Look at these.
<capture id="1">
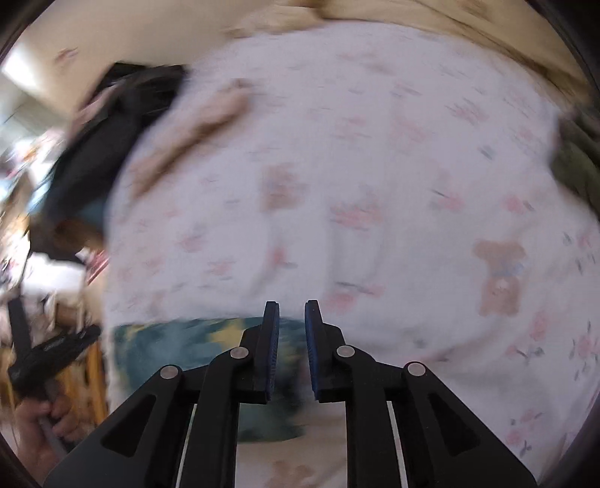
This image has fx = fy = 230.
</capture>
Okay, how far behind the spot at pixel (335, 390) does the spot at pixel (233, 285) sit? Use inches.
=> ~6.7 in
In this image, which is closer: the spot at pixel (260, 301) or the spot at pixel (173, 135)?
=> the spot at pixel (260, 301)
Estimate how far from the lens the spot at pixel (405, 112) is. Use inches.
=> ~8.5 in
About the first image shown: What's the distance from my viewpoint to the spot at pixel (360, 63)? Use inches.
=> ~11.5 in
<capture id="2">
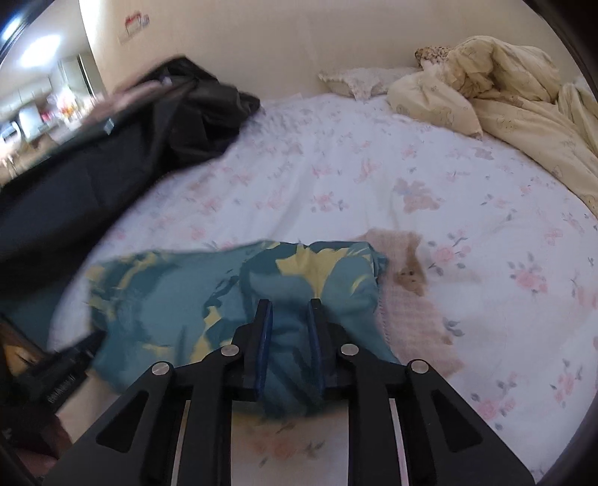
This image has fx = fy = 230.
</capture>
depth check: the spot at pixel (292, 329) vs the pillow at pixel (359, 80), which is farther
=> the pillow at pixel (359, 80)
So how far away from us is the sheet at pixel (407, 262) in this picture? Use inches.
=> ~5.9 in
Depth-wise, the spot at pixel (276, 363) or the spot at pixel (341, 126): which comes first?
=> the spot at pixel (276, 363)
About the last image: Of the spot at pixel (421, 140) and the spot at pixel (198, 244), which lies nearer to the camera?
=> the spot at pixel (198, 244)
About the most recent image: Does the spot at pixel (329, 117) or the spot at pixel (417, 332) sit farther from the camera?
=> the spot at pixel (329, 117)
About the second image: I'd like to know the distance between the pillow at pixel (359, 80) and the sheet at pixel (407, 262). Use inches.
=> ~35.3 in
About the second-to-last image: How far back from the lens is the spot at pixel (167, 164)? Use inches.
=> ~16.2 in
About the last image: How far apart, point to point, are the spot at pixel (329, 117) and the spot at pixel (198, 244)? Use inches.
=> ~21.3 in
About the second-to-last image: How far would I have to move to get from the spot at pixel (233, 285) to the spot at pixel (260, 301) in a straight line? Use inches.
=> ~1.5 in
